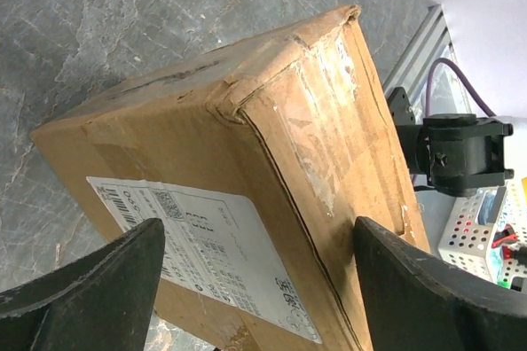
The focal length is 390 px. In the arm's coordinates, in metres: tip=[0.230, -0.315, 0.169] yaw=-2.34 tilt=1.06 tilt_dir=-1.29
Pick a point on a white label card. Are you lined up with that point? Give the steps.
White label card: at (223, 261)
Where the gripper would land if lowered vertically: (256, 223)
Offset right in the image ≈ -0.005 m
Offset up in the image ≈ -0.017 m
Image right, in the arm's axes = (cos(yaw), sin(yaw)) = (cos(-2.34), sin(-2.34)) = (-0.696, -0.718)
Image up, in the arm's axes = (-sin(yaw), cos(yaw)) = (0.718, -0.696)
Move = offset right * image right + offset up * image up = -0.005 * (-0.696, -0.718) + (-0.017) * (0.718, -0.696) = (-0.009, 0.015) m
New position = tip + move = (0.230, -0.315) + (-0.009, 0.015) = (0.221, -0.300) m
Length of the move = sqrt((-0.009)^2 + 0.015^2) = 0.017 m
Lined up (within 0.02 m)? 0.017 < 0.02, so yes
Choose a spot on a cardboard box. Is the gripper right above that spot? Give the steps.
Cardboard box: at (238, 145)
Where the gripper would land if lowered vertically: (256, 223)
Offset right in the image ≈ -0.029 m
Offset up in the image ≈ 0.029 m
Image right, in the arm's axes = (cos(yaw), sin(yaw)) = (cos(-2.34), sin(-2.34)) = (-0.696, -0.718)
Image up, in the arm's axes = (-sin(yaw), cos(yaw)) = (0.718, -0.696)
Move = offset right * image right + offset up * image up = -0.029 * (-0.696, -0.718) + 0.029 * (0.718, -0.696) = (0.041, 0.001) m
New position = tip + move = (0.230, -0.315) + (0.041, 0.001) = (0.271, -0.314) m
Length of the move = sqrt(0.041^2 + 0.001^2) = 0.041 m
Lined up (within 0.02 m)? 0.041 >= 0.02, so no
